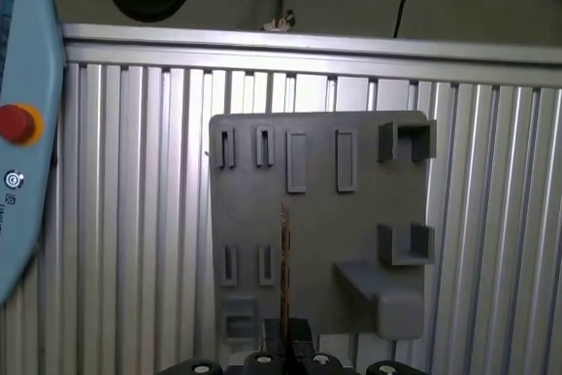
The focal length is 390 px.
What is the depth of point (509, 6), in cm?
114.3
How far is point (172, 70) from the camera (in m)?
0.36
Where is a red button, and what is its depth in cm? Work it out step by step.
Position in the image: (13, 122)
Endpoints: (5, 139), (21, 108)
Apparent span = sqrt((21 - 5)^2 + (139 - 108)^2) = 35 px
True span ≈ 2.9 cm
Distance = focal length * true span / apparent span = 390 * 2.9 / 35 = 32.3 cm
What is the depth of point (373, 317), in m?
0.25
